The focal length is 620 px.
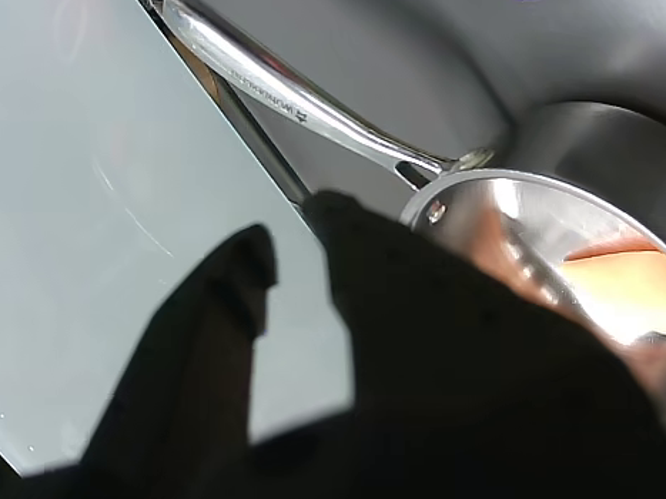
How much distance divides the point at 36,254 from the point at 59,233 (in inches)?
1.21

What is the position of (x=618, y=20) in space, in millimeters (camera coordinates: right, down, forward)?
(143, -119, 266)

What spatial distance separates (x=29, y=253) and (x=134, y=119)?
0.546 feet

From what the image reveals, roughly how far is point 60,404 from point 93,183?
0.215m

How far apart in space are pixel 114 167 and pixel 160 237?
0.083 metres

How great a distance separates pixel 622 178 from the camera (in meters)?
0.242

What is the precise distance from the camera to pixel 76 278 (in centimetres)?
54.4

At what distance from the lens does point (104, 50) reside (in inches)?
22.03

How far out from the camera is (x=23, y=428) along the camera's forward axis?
0.515 metres

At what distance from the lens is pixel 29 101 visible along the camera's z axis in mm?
527

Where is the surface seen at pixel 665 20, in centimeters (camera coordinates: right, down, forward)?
(16.2, -11.6, 24.7)

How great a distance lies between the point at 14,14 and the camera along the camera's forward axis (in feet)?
1.692

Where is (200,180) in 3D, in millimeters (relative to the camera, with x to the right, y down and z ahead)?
(-131, -69, 596)

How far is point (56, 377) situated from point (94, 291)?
92 millimetres

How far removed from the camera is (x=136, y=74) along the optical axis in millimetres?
571

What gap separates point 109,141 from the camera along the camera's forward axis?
0.561 m

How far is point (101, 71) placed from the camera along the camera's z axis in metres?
0.558

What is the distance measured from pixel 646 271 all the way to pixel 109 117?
48.9 centimetres
